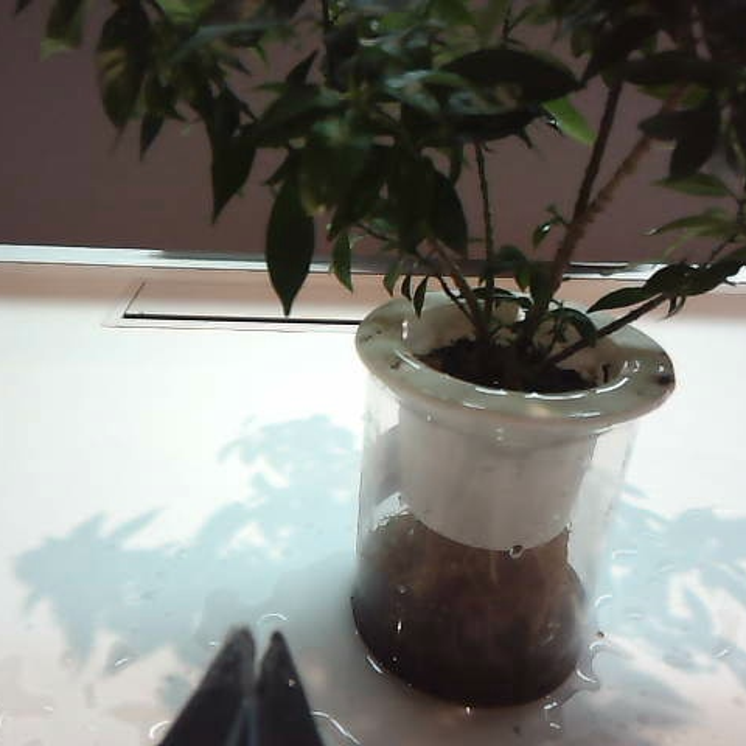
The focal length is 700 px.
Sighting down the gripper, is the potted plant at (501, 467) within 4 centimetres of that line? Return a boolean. False
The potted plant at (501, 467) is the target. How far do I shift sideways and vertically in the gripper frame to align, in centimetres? Right by 6.6 centimetres, then down by 6.1 centimetres.
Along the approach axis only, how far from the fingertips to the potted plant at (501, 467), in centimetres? About 12.7 centimetres.
